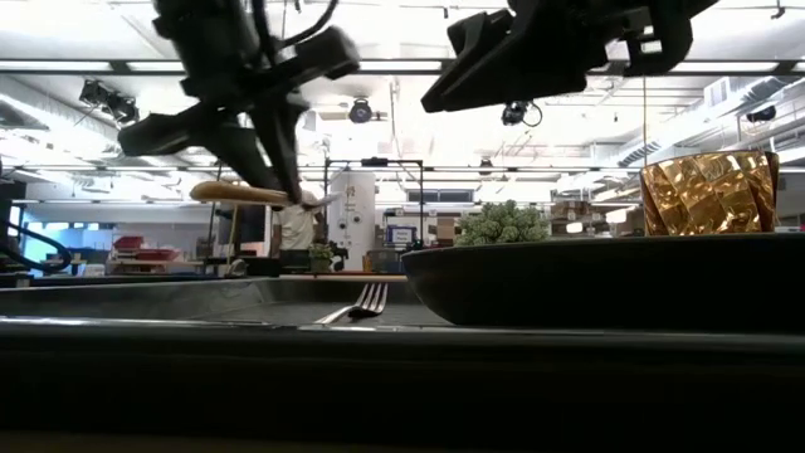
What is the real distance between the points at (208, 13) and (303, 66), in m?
0.075
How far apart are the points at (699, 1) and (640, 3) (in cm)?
15.1
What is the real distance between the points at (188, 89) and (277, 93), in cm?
5.9
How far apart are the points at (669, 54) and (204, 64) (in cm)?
27.0
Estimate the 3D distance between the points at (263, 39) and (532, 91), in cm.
20.9
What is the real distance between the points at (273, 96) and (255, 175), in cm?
5.8
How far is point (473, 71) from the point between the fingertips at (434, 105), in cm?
3.1
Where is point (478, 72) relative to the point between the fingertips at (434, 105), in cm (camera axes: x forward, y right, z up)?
-1.9, 2.3, 1.3
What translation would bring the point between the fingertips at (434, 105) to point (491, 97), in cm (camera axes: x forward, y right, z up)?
-1.3, 3.2, 0.0
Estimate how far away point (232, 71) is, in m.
0.273
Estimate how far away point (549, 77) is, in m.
0.236
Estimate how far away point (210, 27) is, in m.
0.271
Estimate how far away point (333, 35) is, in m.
0.259
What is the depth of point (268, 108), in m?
0.275
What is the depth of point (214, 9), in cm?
27.0
